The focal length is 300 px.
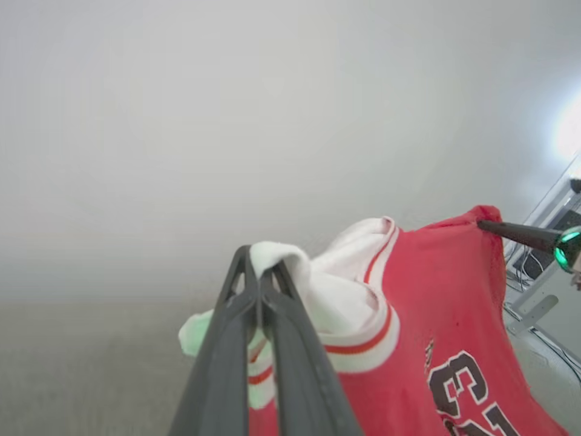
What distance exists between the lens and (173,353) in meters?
0.244

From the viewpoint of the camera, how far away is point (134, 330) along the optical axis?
9.77 inches

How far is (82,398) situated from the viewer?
188 mm

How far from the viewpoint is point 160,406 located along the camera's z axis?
0.205m

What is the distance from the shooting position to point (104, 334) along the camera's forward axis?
0.766 ft

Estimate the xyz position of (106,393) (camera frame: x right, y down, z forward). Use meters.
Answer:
(-0.128, 0.124, 0.197)

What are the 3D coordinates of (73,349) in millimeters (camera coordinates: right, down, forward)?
(-166, 101, 213)

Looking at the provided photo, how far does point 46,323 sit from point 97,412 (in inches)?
3.49

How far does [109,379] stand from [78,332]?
5.1 centimetres

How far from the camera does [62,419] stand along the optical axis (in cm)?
17.4

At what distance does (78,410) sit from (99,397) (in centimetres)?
1.4

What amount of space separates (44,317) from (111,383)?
0.084 m

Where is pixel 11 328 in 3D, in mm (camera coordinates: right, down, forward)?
(-215, 86, 207)

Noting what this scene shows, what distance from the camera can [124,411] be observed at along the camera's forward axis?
0.632 feet

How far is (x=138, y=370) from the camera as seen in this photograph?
0.721ft

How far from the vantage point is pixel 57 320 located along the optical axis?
0.227m

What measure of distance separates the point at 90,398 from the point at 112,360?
0.031 m
